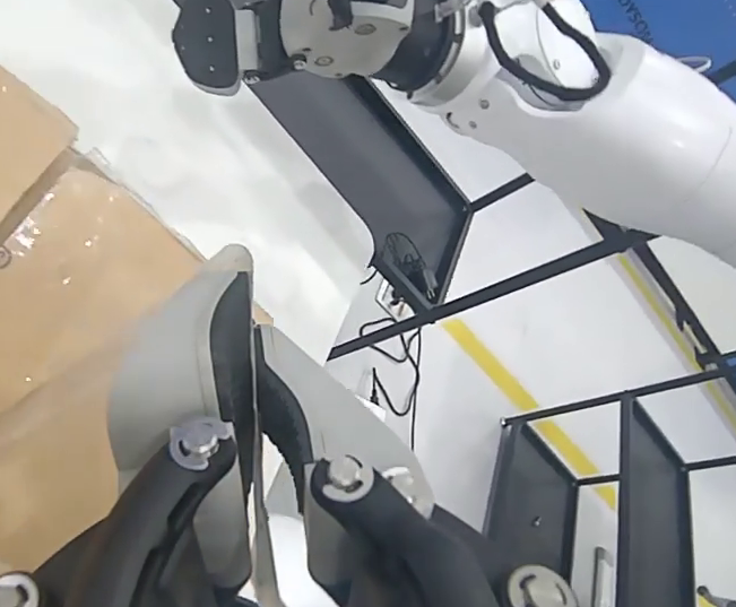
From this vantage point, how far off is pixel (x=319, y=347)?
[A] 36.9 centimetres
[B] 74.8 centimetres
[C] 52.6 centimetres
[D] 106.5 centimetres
C
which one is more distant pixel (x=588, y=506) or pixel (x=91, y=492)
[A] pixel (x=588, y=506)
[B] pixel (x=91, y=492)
A
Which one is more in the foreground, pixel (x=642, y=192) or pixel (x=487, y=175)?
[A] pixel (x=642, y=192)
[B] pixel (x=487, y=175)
A
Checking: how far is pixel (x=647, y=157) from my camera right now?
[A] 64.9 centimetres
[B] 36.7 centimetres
B
